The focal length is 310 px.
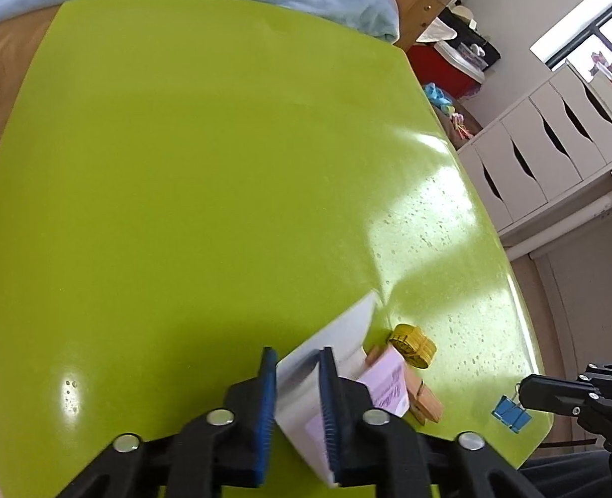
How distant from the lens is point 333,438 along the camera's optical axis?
70 mm

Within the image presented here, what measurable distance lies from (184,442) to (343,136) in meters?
0.233

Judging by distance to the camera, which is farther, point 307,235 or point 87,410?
point 307,235

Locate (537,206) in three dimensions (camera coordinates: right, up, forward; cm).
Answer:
(73.0, 15.5, 77.1)

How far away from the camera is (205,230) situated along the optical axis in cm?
15.1

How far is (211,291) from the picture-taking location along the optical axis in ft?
0.457

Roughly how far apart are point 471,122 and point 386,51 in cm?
120.1

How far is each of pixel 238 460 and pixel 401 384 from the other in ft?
0.346

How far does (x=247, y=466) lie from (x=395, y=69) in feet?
1.526

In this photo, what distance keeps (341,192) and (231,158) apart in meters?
0.076

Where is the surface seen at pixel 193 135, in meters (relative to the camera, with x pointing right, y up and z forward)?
(-0.069, 0.072, 0.175)

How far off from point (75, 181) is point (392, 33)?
50.5cm

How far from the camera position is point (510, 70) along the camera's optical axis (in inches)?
45.96

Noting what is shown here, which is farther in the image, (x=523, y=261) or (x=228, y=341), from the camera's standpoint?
(x=523, y=261)

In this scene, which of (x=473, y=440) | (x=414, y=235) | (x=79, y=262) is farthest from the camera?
(x=414, y=235)

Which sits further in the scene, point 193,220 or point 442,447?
point 193,220

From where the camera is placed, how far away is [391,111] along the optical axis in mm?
302

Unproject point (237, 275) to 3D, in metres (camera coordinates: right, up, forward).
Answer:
(-0.033, -0.013, 0.148)

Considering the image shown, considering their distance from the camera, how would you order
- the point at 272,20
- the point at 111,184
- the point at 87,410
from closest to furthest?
the point at 87,410
the point at 111,184
the point at 272,20

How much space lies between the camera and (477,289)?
23.5cm

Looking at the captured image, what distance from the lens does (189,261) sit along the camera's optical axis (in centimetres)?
14.1

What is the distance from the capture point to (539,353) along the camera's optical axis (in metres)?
0.259

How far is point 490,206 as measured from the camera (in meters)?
0.935
